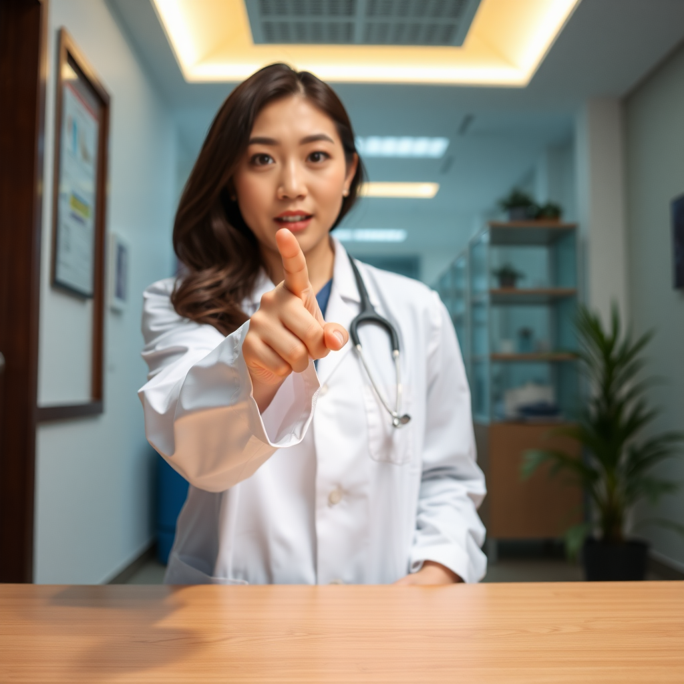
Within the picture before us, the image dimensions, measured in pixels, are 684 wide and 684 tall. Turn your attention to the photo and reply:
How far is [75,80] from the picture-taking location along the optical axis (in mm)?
2980

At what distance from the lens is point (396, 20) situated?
365cm

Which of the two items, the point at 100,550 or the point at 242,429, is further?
the point at 100,550

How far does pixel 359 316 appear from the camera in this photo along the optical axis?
1.22 m

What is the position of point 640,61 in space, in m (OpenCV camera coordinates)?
(1.75, -1.64, 4.03)

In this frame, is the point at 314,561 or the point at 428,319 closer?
the point at 314,561

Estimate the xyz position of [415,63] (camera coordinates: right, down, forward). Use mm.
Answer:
(455, -1736, 4281)

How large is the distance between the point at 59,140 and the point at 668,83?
3350mm

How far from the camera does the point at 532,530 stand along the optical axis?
4469 mm

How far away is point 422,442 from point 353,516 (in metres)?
0.21

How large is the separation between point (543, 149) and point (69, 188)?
176 inches

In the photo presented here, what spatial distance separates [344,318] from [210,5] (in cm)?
317

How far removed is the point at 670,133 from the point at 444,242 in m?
6.39

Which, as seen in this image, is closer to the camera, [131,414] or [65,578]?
[65,578]

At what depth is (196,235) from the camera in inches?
49.8

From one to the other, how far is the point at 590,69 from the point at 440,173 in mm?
2763

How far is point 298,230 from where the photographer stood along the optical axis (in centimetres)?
115

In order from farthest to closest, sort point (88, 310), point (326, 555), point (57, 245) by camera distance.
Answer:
point (88, 310) > point (57, 245) > point (326, 555)

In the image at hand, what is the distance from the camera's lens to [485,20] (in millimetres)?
4051

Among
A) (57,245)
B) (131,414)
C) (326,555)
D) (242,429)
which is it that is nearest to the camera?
(242,429)

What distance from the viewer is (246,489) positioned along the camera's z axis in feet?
3.58

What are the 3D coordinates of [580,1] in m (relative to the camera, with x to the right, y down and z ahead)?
(1.17, -1.68, 3.39)

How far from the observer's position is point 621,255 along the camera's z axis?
15.0 feet
